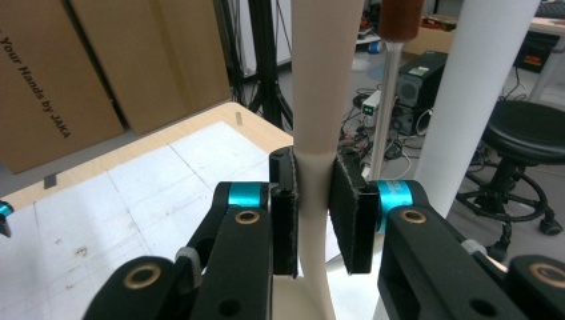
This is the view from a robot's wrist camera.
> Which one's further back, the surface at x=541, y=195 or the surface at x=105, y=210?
surface at x=541, y=195
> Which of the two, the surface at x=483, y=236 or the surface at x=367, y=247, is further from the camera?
surface at x=483, y=236
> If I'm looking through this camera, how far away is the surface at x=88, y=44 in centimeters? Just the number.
163.8
